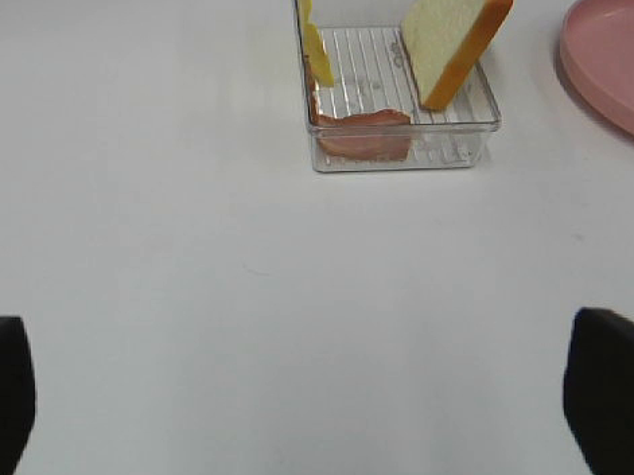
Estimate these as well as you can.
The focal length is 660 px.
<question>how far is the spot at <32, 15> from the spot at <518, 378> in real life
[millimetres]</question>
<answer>Straight line: 486mm.</answer>
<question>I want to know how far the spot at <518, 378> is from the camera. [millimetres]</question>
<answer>Roughly 390mm.</answer>
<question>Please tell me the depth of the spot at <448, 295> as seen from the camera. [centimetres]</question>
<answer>Looks like 42.1cm.</answer>
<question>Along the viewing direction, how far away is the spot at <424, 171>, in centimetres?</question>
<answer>48.3cm or so.</answer>
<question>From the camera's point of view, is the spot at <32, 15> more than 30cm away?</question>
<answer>Yes.</answer>
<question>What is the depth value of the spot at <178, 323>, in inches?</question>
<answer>Roughly 15.7in from the viewpoint.</answer>
